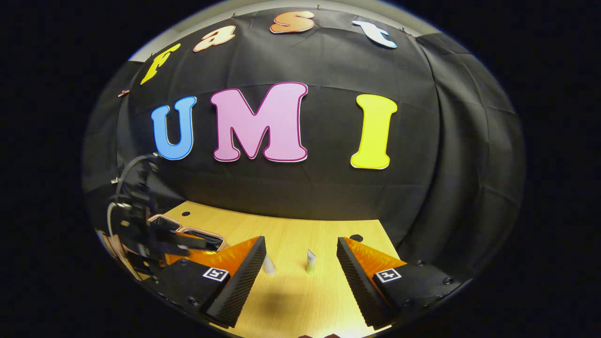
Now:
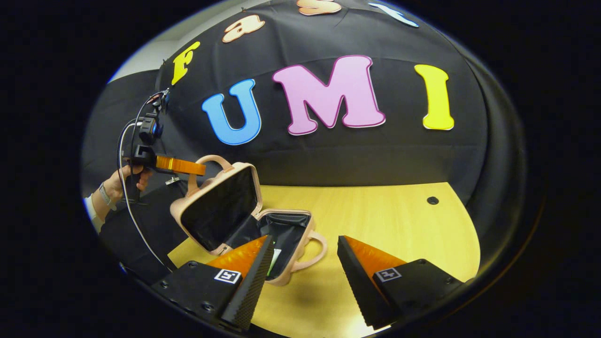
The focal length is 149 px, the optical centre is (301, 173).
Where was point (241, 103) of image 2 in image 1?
[180, 119]
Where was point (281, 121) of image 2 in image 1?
[211, 144]
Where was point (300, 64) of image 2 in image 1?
[237, 87]
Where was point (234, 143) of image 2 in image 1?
[168, 158]
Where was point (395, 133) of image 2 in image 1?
[318, 170]
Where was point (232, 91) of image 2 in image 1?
[176, 105]
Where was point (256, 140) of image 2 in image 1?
[187, 159]
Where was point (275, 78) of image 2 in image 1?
[212, 99]
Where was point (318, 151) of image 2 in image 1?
[239, 179]
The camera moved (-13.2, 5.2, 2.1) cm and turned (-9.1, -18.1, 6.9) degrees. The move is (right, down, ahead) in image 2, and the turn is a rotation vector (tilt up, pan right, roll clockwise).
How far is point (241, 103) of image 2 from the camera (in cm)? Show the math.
In image 1: (180, 119)
Lens distortion: too large to triangulate
Depth ≈ 52.5 cm
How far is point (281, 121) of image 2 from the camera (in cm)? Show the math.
In image 1: (211, 144)
Lens distortion: too large to triangulate
Depth ≈ 54.9 cm
